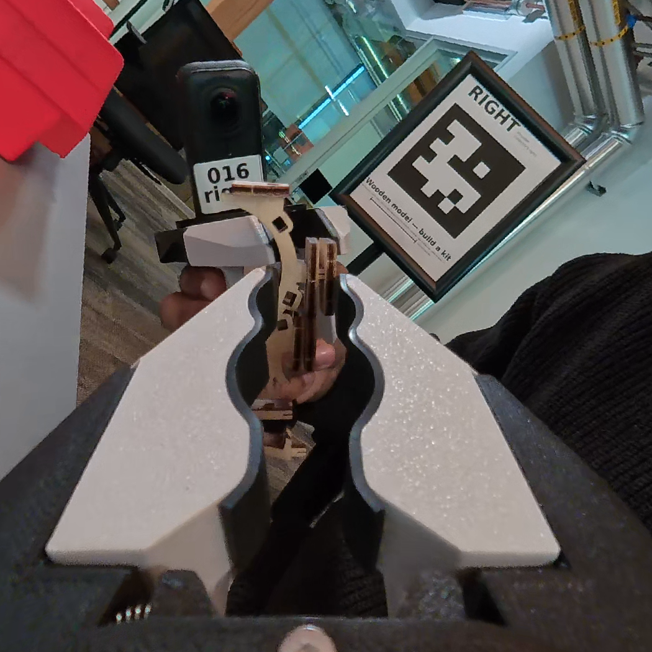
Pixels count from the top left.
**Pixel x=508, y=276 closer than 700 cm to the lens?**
yes

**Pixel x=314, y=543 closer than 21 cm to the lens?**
no

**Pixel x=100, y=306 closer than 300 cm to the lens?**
yes

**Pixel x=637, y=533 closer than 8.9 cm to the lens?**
yes

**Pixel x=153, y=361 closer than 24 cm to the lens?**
yes

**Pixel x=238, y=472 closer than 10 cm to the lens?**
yes

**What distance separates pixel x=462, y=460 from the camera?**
7.7 cm

